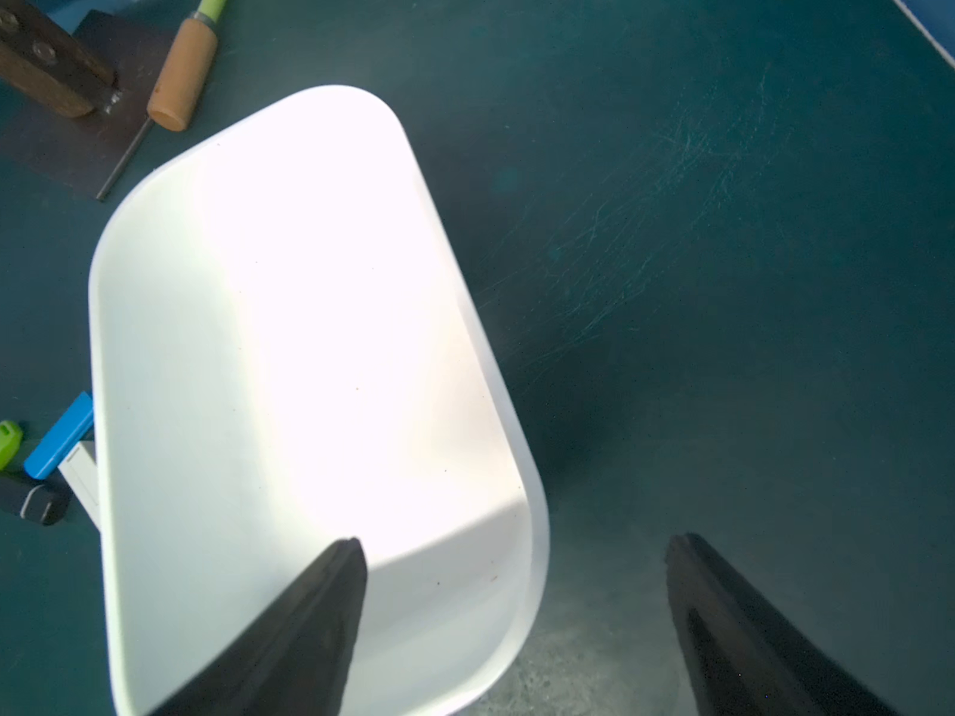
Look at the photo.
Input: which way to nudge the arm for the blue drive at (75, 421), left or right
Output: The lateral correction needed for the blue drive at (75, 421) is to the left.
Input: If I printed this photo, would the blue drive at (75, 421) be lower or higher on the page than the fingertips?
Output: The blue drive at (75, 421) is higher in the photo.
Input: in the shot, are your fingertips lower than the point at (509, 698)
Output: No.
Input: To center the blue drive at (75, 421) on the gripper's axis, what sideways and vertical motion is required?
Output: To line the gripper up with the blue drive at (75, 421) in its own frame, it should move 0.268 meters to the left and 0.063 meters down.
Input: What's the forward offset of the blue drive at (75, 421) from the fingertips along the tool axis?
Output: Counting only the direction the gripper points, the blue drive at (75, 421) is ahead of the jaw tips by 0.138 meters.
